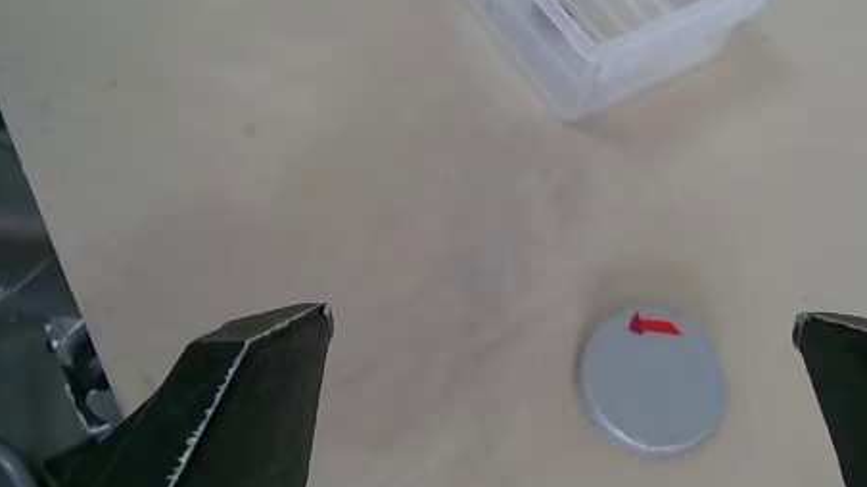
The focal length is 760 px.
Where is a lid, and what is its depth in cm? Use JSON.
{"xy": [651, 382], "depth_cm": 25.1}
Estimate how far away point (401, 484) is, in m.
0.225
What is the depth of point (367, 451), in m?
0.227
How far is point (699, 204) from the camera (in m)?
0.298
